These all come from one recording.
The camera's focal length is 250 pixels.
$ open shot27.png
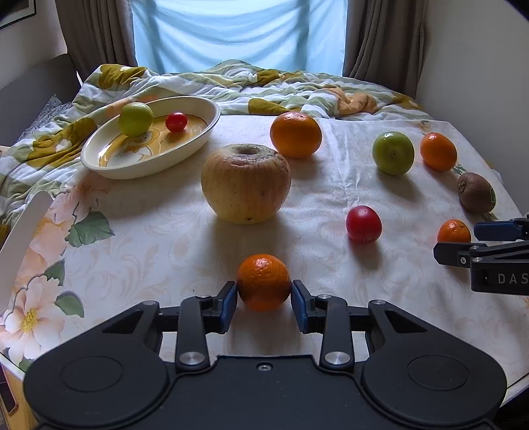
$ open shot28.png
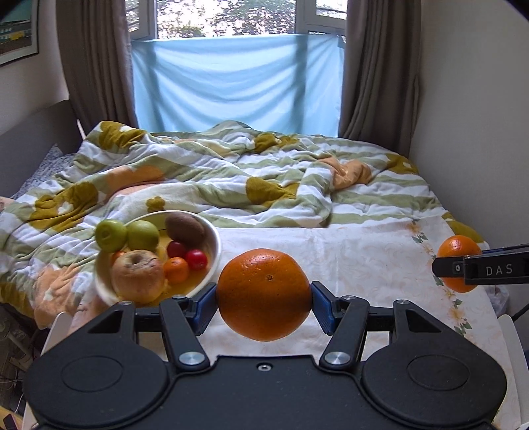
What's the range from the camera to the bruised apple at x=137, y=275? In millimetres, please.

251 millimeters.

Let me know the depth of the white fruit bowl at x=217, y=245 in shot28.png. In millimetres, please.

331 millimeters.

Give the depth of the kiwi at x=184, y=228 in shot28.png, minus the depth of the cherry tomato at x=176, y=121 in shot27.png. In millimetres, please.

53 millimeters.

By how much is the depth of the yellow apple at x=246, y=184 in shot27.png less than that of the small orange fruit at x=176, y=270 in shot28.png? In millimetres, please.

136 millimeters.

